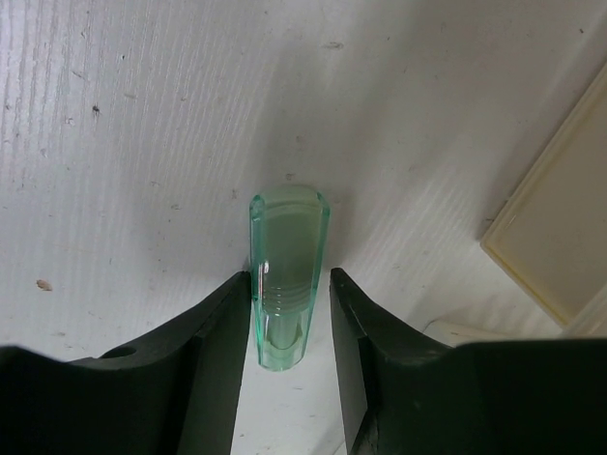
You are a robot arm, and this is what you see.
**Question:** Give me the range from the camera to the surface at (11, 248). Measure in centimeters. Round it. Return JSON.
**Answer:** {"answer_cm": 13}

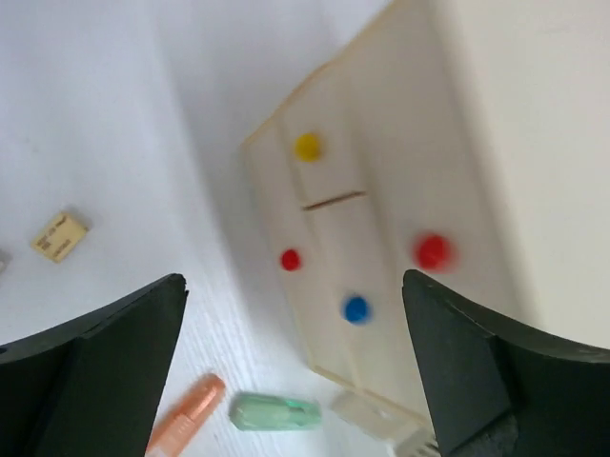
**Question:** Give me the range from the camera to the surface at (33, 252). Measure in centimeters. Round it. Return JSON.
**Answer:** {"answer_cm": 27}

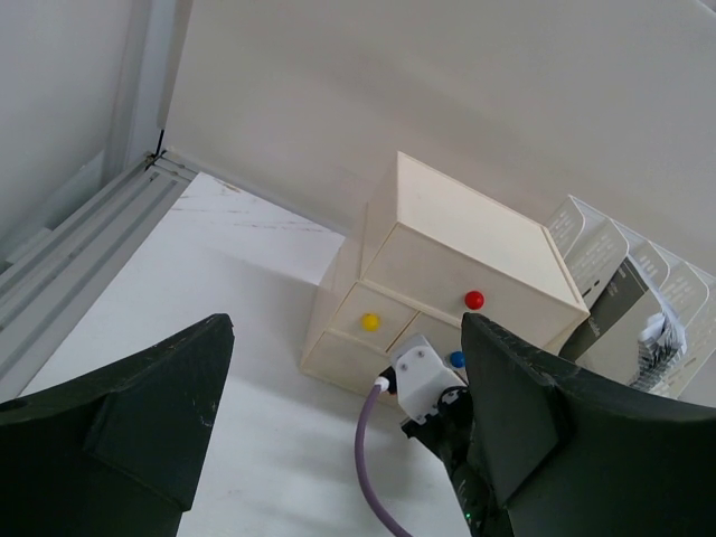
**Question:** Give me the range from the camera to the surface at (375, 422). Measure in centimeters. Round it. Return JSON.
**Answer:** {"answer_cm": 53}

